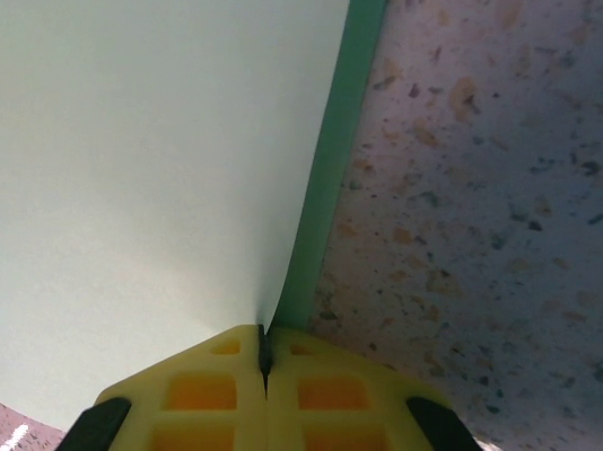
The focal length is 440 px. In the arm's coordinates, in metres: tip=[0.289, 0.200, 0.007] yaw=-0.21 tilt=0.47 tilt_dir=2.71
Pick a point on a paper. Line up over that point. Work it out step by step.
Paper: pixel (142, 56)
Going straight down, the gripper lands at: (270, 347)
Offset right in the picture ≈ -0.025 m
Offset up in the picture ≈ 0.059 m
Picture right, in the arm's axes = (cos(yaw), sin(yaw)) = (cos(-0.21), sin(-0.21)) = (0.978, -0.208)
Picture up, in the arm's axes = (-sin(yaw), cos(yaw)) = (0.208, 0.978)
Move = offset right × picture right + offset up × picture up = -0.025 × (0.978, -0.208) + 0.059 × (0.208, 0.978) = (-0.012, 0.063) m
New position = tip + move = (0.289, 0.200) + (-0.012, 0.063) = (0.277, 0.263) m
Length of the move = √((-0.012)² + 0.063²) = 0.064 m
Lined up to begin with (within 0.02 m)? 0.064 ≥ 0.02, so no
